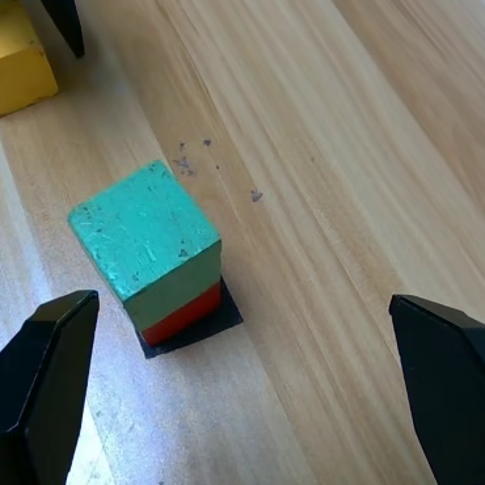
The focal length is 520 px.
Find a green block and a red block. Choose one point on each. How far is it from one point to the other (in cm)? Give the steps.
Green block: at (146, 245), depth ≈ 18.2 cm
Red block: at (181, 315), depth ≈ 23.0 cm
Offset in the image plane ≈ 2.9 cm
Depth offset = 23.0 − 18.2 = 4.8 cm
Total distance = √(offset in the image plane² + depth offset²) = √(2.9² + 4.8²) = 5.6 cm
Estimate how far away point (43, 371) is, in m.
0.091
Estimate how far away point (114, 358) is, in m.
0.248
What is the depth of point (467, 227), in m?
0.270
